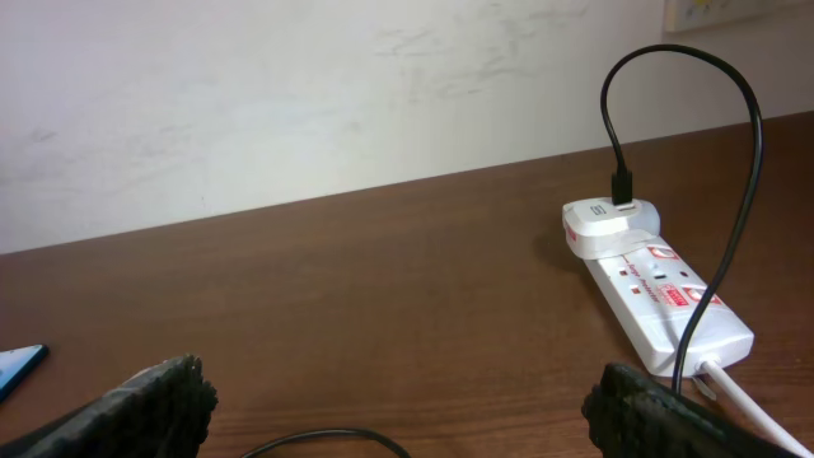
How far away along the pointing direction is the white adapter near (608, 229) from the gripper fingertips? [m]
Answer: 0.230
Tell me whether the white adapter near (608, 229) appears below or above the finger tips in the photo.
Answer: above
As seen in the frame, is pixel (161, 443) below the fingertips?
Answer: yes
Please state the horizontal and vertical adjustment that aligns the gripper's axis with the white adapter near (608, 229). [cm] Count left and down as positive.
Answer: [-16.4, 6.8]
